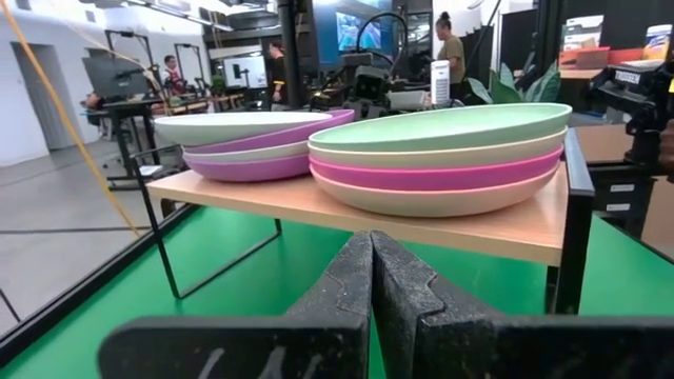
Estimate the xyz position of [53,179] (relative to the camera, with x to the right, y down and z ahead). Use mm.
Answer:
(-3931, -179, 4621)

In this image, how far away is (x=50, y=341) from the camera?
36.6 cm

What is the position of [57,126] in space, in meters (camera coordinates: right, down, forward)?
(-4.489, -1.044, 5.356)

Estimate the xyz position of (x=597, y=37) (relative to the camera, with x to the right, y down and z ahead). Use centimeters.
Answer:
(204.5, -123.2, 267.6)

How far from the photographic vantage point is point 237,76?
4888 millimetres

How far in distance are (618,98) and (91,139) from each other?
595.2 centimetres

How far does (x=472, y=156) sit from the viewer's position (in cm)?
19.1

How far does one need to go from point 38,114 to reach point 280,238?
6540 mm

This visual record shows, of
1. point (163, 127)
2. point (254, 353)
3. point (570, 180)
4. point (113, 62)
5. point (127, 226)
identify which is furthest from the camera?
point (113, 62)

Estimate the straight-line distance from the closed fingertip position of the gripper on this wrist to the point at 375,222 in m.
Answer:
0.128

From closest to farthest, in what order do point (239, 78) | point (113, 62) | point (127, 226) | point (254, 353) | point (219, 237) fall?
point (254, 353), point (219, 237), point (127, 226), point (113, 62), point (239, 78)

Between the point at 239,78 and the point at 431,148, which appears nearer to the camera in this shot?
the point at 431,148

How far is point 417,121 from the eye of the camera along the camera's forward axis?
369mm

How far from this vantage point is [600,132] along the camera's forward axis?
6.284ft

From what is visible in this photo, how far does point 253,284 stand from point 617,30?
3.302m

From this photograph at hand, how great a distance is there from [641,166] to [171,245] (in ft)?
3.098

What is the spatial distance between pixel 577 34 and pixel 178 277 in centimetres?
344.3

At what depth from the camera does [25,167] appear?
490.5cm

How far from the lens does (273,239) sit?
0.556 metres

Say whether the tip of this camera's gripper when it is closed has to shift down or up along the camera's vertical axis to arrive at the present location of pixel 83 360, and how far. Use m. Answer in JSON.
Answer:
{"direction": "down", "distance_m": 0.149}

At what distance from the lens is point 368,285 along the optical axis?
0.232 ft

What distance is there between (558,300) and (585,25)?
135.14 inches

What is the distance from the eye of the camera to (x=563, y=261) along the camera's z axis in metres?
0.176

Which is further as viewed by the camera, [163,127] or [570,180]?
[163,127]

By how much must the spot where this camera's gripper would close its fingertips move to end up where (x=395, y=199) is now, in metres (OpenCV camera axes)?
(0.024, -0.015, 0.102)

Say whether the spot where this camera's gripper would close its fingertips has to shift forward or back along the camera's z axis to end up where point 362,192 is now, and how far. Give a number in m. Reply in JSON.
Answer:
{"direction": "forward", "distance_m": 0.110}

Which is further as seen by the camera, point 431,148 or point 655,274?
point 655,274
